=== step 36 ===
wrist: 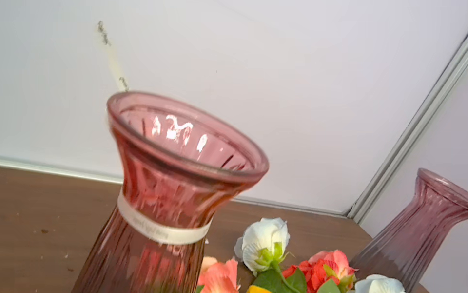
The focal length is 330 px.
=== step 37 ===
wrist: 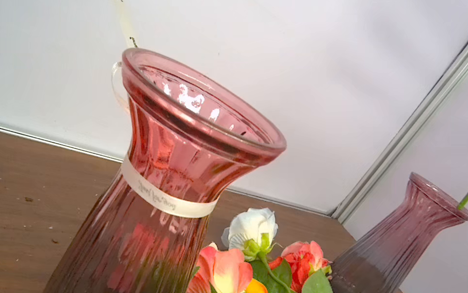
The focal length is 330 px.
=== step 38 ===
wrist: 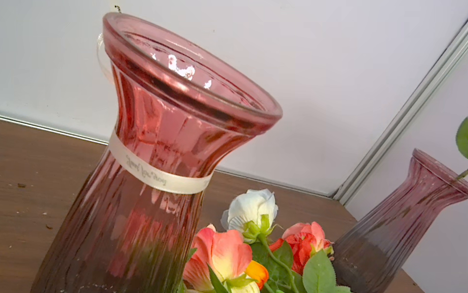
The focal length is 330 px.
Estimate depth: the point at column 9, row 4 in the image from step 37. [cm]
41.1 centimetres
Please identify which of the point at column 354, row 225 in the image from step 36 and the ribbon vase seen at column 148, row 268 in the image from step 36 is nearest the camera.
The ribbon vase seen at column 148, row 268 in the image from step 36
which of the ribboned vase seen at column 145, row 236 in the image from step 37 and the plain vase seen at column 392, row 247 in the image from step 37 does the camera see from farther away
The plain vase
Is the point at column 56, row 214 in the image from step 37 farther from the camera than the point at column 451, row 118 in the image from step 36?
No
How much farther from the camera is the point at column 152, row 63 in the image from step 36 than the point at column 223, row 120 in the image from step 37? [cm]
29.3 centimetres
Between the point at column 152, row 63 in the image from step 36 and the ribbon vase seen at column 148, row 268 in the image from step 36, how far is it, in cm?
37.5 centimetres
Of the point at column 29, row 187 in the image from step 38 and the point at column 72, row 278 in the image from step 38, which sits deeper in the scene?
The point at column 29, row 187 in the image from step 38
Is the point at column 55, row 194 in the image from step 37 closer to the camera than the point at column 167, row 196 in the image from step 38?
No
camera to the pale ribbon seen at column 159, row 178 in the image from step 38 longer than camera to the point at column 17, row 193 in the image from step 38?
No
